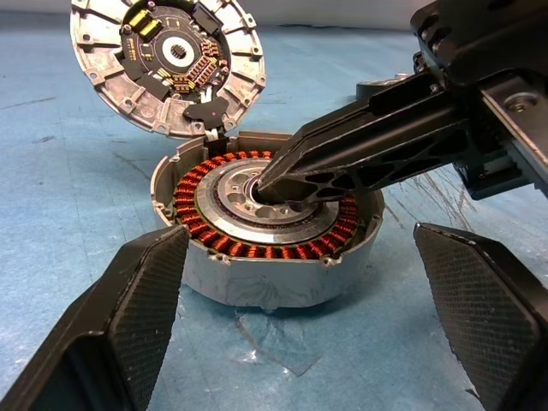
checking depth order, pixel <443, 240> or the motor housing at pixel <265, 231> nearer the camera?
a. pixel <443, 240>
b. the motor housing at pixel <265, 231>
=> a
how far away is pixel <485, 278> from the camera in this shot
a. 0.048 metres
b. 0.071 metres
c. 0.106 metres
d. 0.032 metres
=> b
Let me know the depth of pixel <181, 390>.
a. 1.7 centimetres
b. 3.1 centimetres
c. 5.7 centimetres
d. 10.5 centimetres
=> d
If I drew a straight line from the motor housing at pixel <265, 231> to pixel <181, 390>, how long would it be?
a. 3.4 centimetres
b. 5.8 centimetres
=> b
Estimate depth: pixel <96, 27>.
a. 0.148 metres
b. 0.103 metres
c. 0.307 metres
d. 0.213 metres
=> a
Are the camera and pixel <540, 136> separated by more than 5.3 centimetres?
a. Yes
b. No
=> a
